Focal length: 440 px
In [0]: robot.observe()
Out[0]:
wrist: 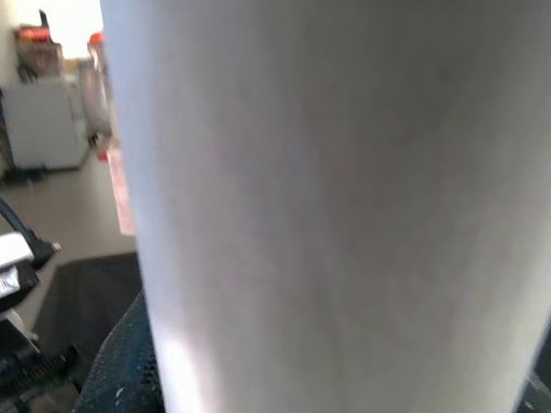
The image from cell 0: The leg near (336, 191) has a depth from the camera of 2 inches.
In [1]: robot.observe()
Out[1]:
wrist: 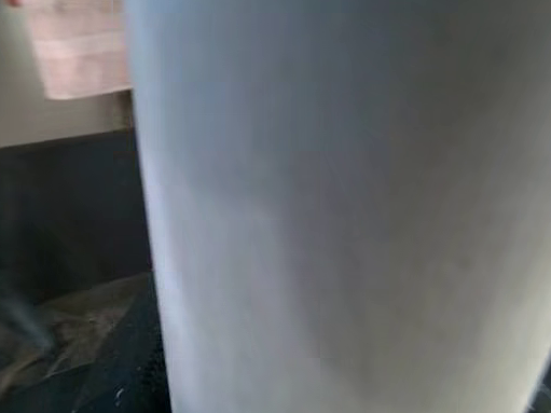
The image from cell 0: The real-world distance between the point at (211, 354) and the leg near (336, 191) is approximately 1 inch.
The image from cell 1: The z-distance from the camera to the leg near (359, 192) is 2 inches.
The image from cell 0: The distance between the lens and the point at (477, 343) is 2 inches.
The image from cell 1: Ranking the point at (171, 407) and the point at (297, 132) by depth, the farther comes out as the point at (171, 407).
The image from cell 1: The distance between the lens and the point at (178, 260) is 2 inches.
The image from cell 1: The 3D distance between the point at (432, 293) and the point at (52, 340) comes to 11 inches.
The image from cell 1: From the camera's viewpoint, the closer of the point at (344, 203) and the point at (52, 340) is the point at (344, 203).
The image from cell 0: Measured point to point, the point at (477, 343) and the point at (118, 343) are 2 inches apart.
